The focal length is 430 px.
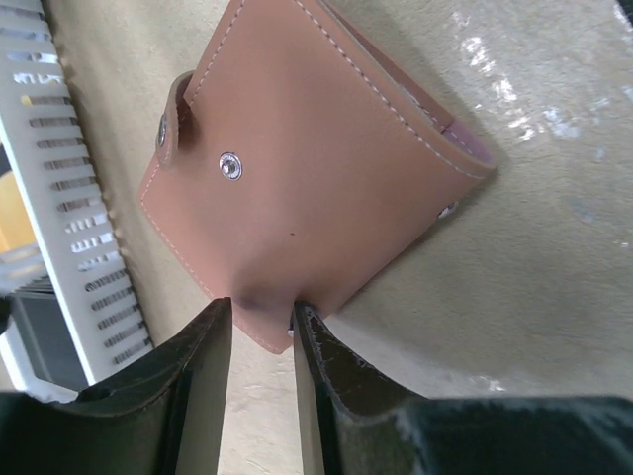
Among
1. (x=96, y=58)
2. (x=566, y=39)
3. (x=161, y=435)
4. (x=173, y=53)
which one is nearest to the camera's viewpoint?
(x=161, y=435)

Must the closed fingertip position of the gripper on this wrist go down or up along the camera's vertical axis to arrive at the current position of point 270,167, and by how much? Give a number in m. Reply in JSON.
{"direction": "up", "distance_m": 0.045}

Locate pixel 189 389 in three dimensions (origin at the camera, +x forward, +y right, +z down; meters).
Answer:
(0.075, -0.023, 0.028)

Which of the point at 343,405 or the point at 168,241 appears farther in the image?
the point at 168,241

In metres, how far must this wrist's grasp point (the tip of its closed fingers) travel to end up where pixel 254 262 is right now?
0.019

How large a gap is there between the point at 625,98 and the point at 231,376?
0.563ft

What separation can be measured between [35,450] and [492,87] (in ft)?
0.373

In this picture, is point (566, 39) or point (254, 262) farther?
point (254, 262)

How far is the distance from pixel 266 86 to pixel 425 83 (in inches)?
1.67

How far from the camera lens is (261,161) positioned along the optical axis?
122 mm

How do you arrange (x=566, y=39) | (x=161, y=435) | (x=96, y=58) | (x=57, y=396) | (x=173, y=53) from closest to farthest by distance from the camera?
(x=161, y=435) → (x=566, y=39) → (x=173, y=53) → (x=96, y=58) → (x=57, y=396)

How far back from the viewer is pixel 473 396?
0.133m

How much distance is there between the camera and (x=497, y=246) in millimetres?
118

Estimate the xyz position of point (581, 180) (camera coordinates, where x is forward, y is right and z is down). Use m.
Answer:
(0.104, 0.062, -0.013)

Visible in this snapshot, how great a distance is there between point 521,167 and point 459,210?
1.9 cm

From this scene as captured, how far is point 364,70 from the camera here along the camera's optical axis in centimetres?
9.9

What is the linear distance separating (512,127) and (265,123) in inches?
2.48

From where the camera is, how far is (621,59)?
9.4 centimetres

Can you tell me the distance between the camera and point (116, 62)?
0.577ft

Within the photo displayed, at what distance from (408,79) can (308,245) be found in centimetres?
5.3

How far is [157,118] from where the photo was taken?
0.562 feet

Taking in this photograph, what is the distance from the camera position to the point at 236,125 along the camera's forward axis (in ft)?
0.400

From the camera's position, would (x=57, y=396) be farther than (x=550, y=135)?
Yes

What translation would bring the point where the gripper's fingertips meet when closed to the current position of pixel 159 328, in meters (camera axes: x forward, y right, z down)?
(0.066, -0.062, 0.021)

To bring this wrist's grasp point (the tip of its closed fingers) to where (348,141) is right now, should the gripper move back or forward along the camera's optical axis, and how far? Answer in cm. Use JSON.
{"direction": "back", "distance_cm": 4.0}

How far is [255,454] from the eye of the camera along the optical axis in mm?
200

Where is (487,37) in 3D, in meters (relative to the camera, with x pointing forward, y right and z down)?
(0.105, 0.041, -0.048)
